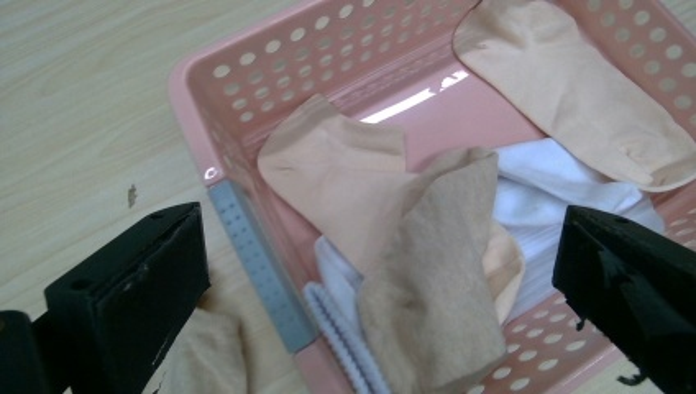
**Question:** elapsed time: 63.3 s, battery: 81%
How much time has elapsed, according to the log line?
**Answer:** 63.3 seconds

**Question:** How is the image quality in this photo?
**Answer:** The photo is a little soft and slightly dim, but the main items are easy to make out.

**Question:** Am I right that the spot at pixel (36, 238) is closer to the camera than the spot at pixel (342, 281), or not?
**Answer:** No.

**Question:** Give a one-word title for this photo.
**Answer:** Laundry

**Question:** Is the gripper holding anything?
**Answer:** No, the black jaws are wide apart and nothing is gripped between them.

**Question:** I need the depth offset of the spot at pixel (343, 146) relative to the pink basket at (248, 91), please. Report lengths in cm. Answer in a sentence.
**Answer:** Along the optical axis, the spot at pixel (343, 146) is offset behind the pink basket at (248, 91) by 3.2cm.

